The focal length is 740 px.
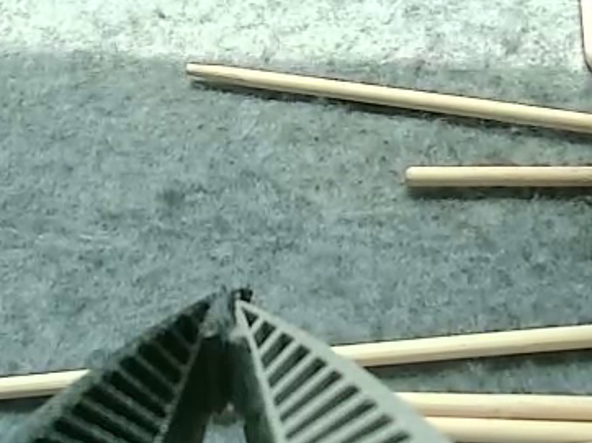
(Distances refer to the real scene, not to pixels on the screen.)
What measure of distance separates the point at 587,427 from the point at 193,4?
0.611 feet

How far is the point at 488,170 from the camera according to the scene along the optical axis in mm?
209

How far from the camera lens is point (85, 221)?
8.63 inches

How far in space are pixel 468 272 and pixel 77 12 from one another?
6.74 inches

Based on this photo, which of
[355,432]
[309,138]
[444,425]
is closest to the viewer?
[355,432]

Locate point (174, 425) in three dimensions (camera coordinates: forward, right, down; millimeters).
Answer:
(100, -17, 28)

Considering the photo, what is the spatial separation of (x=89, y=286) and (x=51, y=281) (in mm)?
12

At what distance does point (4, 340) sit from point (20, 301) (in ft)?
0.039

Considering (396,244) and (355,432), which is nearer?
(355,432)

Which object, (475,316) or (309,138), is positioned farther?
(309,138)

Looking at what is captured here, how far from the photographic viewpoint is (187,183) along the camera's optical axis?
223 millimetres

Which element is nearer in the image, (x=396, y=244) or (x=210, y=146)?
(x=396, y=244)

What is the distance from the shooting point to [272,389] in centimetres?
10.2

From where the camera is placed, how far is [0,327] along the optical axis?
203mm

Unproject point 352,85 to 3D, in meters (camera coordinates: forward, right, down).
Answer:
(0.230, 0.018, -0.042)

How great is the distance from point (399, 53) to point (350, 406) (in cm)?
16.7

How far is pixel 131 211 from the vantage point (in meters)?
0.219

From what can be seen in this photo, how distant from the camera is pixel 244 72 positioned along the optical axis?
0.780 feet

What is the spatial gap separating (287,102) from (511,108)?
68 mm

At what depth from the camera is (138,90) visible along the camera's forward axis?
0.803ft

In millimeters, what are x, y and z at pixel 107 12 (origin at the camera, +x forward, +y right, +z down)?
(267, -70, -77)

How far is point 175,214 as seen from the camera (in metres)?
0.217

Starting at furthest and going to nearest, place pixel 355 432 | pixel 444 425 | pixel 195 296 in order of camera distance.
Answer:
pixel 195 296 > pixel 444 425 > pixel 355 432
